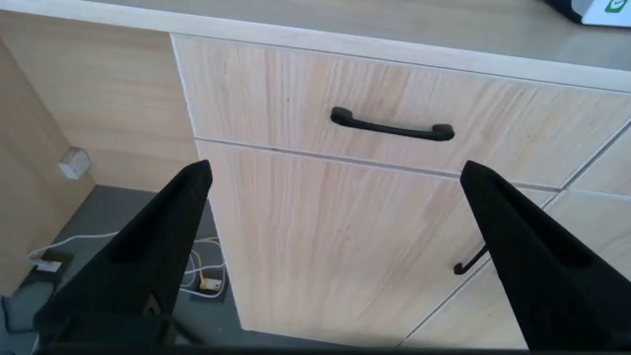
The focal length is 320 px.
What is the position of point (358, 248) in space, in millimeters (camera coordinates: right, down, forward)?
(71, 105, 530)

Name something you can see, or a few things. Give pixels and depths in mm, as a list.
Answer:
- black handle (392, 129): 324 mm

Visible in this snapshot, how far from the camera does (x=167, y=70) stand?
2.915 feet

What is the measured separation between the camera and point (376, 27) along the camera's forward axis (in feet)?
0.92

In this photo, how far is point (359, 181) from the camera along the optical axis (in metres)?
0.41

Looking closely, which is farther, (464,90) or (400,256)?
(400,256)

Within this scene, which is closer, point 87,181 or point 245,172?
point 245,172

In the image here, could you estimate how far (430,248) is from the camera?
506 mm

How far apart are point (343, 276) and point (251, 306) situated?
12.01 inches

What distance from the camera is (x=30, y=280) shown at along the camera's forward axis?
3.556 ft

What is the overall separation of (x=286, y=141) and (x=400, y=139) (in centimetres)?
12.5

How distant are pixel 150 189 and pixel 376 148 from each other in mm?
1188

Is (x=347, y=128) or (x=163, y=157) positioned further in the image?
(x=163, y=157)

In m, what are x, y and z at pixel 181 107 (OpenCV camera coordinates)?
(-0.398, -0.225, 0.979)

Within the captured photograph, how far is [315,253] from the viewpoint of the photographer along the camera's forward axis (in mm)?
560

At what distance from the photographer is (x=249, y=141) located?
37.3 centimetres

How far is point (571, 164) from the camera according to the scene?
1.141ft

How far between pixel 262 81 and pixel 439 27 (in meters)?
0.17
